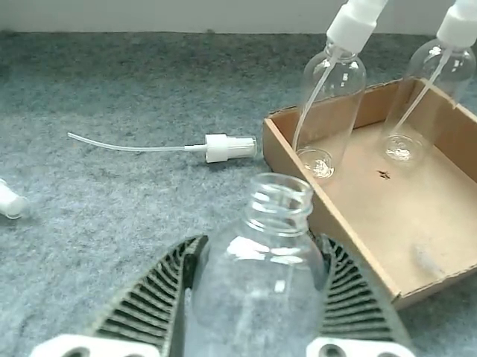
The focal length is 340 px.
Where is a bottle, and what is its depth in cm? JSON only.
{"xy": [257, 304], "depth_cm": 9.9}
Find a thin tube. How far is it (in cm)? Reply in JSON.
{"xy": [337, 52], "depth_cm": 19.9}
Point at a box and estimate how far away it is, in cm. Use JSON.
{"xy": [410, 223], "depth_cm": 24.6}
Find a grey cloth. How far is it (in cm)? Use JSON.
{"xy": [109, 210], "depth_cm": 24.9}
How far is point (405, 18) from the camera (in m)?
0.420
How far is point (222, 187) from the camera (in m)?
0.265
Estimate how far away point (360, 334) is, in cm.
8.4
